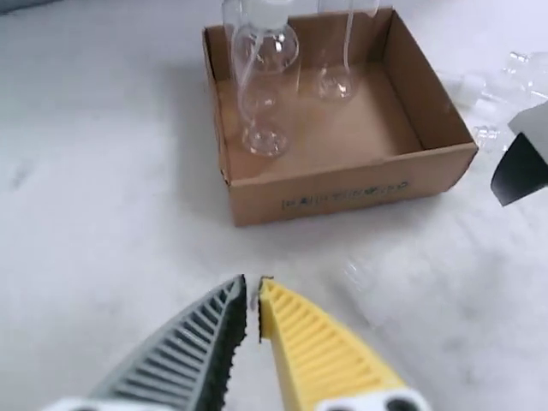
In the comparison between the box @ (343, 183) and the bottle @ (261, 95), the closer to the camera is the box.
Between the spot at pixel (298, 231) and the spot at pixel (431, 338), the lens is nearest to the spot at pixel (431, 338).
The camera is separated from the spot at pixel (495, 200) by 26.8 centimeters.
